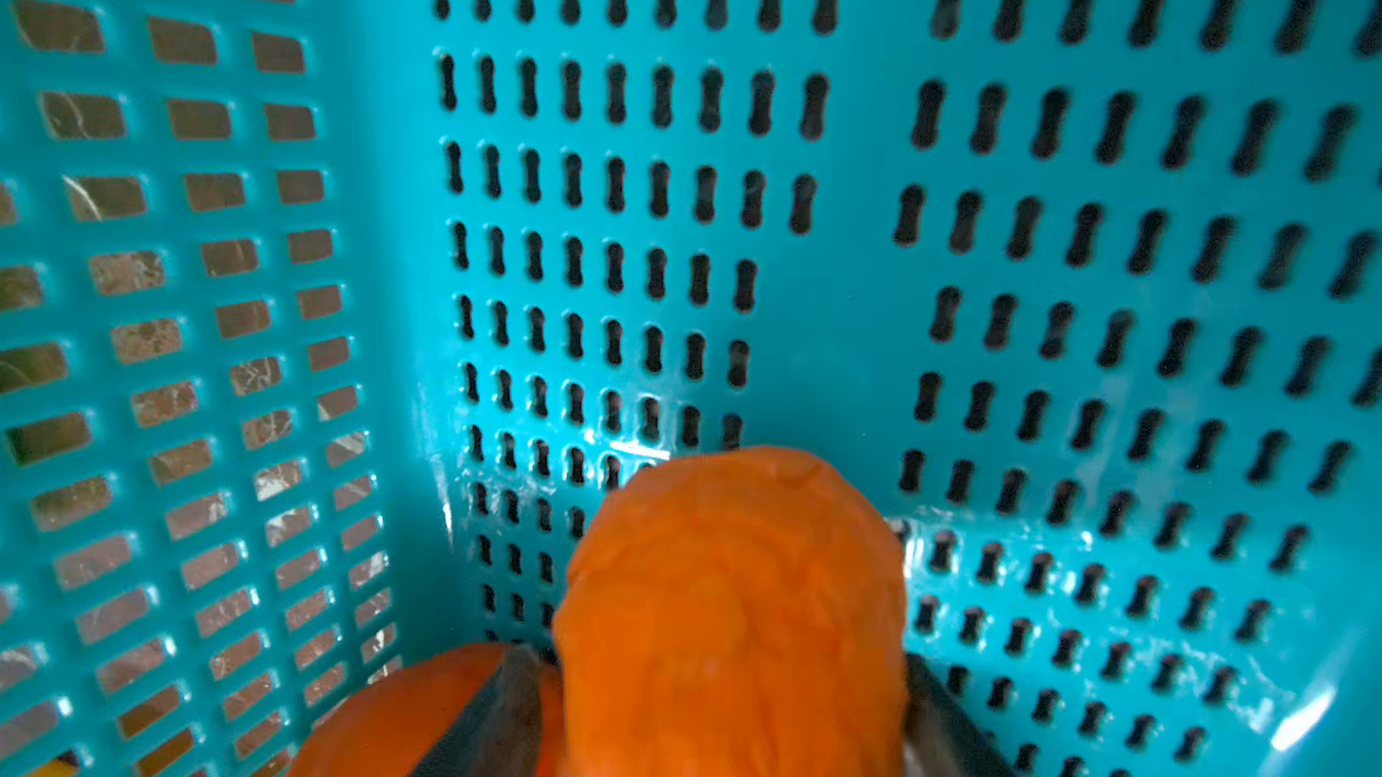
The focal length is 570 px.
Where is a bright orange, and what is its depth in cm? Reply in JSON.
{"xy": [728, 630], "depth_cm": 7.3}
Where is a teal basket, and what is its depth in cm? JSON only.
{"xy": [454, 180], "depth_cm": 11.5}
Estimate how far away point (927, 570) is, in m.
0.113
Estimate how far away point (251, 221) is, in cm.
9.6
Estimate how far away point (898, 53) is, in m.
0.087
